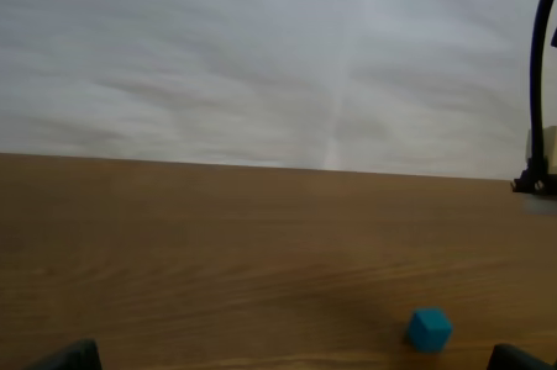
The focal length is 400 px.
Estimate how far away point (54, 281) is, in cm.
36.1
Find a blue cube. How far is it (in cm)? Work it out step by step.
Location: (430, 329)
Edges: (406, 330), (452, 330)
Span in pixels = 452 - 406 = 46 px
Physical span ≈ 3.9 cm
Distance from the camera = focal length × physical span / span in pixels = 400 × 3.9 / 46 = 33.9 cm
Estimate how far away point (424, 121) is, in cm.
68.6
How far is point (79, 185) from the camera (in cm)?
51.6
